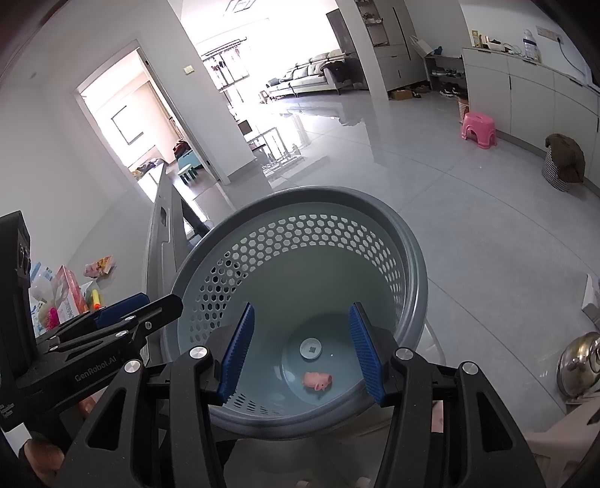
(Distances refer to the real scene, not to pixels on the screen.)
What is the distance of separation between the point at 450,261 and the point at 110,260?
1.17m

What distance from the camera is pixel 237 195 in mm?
2014

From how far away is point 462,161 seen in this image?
4.094ft

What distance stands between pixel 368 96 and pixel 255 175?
2.43 m

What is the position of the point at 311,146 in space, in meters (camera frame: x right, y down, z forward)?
(0.105, -1.105, 2.154)

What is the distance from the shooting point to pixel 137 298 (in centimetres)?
17.0

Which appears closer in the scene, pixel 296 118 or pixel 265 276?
pixel 265 276

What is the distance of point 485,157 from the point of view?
3.899 ft

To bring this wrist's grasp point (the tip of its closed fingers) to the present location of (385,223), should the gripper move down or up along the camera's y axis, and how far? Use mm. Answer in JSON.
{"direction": "up", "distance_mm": 67}

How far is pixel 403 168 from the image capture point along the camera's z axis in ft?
4.64

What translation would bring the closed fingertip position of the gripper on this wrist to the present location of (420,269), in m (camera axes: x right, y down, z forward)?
(0.085, -0.027, 0.021)

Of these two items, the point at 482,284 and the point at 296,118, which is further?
the point at 296,118

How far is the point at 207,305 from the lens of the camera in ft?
0.91

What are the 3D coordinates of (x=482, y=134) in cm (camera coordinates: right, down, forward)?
(143.1, -96.1, 120.4)

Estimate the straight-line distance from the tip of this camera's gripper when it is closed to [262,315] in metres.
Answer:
0.21

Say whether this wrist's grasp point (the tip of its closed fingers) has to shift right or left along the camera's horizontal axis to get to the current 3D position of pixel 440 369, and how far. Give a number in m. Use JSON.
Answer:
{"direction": "right", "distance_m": 0.053}

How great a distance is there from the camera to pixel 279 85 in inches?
187.40

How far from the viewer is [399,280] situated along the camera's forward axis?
0.653 feet

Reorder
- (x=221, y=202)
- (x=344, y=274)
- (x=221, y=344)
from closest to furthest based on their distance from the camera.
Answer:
(x=221, y=344) < (x=344, y=274) < (x=221, y=202)

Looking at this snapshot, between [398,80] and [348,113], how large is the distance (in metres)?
1.06

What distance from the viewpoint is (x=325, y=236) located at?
0.30 m

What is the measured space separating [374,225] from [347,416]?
0.574 ft

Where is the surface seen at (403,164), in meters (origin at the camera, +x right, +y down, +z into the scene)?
(0.734, -0.655, 1.443)

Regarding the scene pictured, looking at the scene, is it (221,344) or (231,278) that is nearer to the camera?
(221,344)

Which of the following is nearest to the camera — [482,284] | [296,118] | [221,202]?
[482,284]

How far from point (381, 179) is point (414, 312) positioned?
147.5 centimetres

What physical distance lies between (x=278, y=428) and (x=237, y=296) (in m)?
0.23
